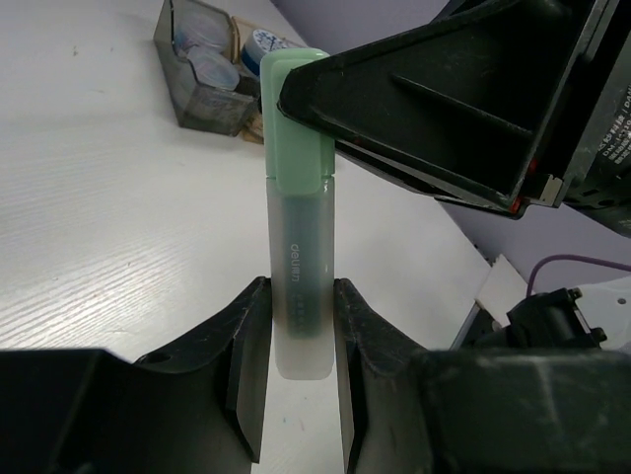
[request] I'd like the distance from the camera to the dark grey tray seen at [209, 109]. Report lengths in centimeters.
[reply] That's 41.3 centimeters.
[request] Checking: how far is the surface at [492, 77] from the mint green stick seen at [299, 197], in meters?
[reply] Roughly 0.072 meters in a straight line.
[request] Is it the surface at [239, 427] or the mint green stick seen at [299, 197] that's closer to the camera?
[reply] The surface at [239, 427] sits closer.
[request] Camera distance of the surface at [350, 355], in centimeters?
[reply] The camera is 7.7 centimeters from the surface at [350, 355].
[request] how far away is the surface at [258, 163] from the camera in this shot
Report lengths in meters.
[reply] Roughly 0.466 meters from the viewpoint.
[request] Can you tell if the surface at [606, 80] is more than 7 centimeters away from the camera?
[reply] yes
